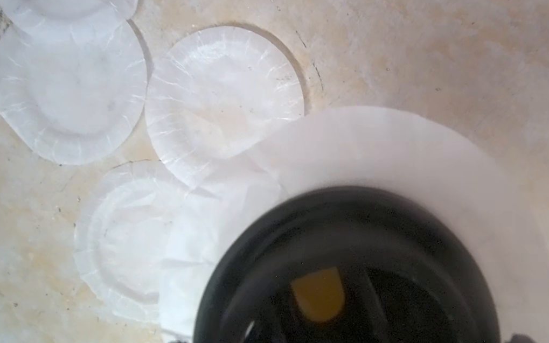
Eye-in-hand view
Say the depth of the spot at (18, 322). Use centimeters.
32.8 centimeters
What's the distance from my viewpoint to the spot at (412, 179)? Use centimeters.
10.0 centimeters
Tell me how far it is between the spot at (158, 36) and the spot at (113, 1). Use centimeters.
4.0 centimeters
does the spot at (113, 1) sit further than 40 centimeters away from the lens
No
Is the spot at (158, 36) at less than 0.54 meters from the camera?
Yes
